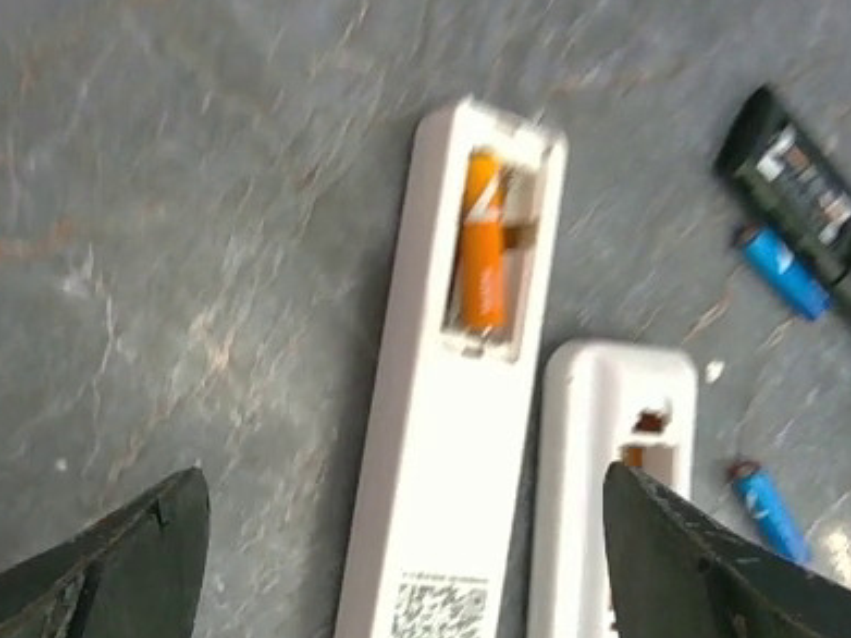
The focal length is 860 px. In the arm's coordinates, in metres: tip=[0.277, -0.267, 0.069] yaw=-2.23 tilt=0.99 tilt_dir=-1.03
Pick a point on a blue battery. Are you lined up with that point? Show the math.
Blue battery: at (767, 253)
Where the gripper would land if lowered straight down: (279, 469)
Gap right in the picture: about 0.163 m
Gap up in the picture: about 0.063 m
Picture right, in the arm's axes = (cos(yaw), sin(yaw)) = (cos(-2.23), sin(-2.23)) = (-0.612, -0.790)
Picture up, in the arm's axes = (-sin(yaw), cos(yaw)) = (0.790, -0.612)
Move = gap right * picture right + gap up * picture up = 0.163 * (-0.612, -0.790) + 0.063 * (0.790, -0.612) = (-0.050, -0.167) m
Goal = tip + move = (0.277, -0.267) + (-0.050, -0.167) = (0.227, -0.434) m
Length of the move = sqrt((-0.050)^2 + (-0.167)^2) = 0.174 m
Lined up (within 0.02 m)? 0.174 >= 0.02, so no
